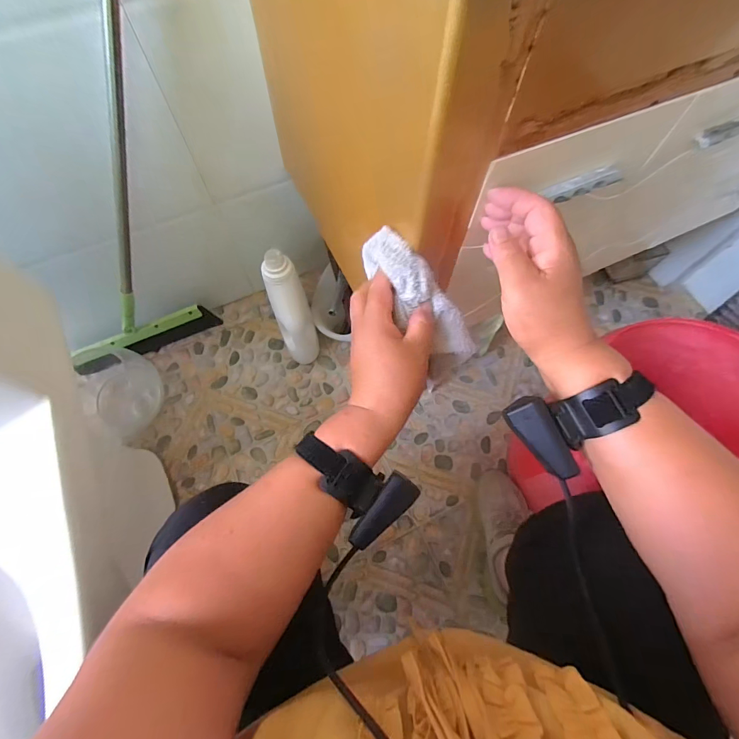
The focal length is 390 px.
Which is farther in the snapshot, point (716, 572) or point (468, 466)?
point (468, 466)

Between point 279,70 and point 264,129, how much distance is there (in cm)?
15.3

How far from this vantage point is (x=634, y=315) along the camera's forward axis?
0.987 metres

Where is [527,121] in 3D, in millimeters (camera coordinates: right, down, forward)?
(114, -179, 281)

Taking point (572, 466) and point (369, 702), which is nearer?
point (369, 702)

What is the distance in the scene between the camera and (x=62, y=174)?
661 mm

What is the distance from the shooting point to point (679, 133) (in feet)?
1.360

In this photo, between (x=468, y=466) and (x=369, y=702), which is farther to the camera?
(x=468, y=466)

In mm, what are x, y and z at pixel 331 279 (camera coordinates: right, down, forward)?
(-87, -204, 880)

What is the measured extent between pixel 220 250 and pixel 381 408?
26.61 inches

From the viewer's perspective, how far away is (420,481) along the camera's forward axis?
0.834 m

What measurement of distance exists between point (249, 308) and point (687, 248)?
1088 millimetres

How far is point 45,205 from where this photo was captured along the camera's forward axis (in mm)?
638

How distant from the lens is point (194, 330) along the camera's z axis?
3.084 ft

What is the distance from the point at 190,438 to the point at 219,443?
77 mm

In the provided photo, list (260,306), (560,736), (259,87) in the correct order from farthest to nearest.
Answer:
1. (260,306)
2. (259,87)
3. (560,736)

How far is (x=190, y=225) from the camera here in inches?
29.75

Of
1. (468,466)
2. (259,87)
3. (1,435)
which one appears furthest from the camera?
(468,466)

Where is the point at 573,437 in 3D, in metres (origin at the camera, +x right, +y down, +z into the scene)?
(0.163, 0.054, 0.308)

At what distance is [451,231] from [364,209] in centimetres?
41.1

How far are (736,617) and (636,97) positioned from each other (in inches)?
14.92

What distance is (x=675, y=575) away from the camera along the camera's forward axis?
0.266 m

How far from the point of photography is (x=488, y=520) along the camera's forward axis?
74.5 cm
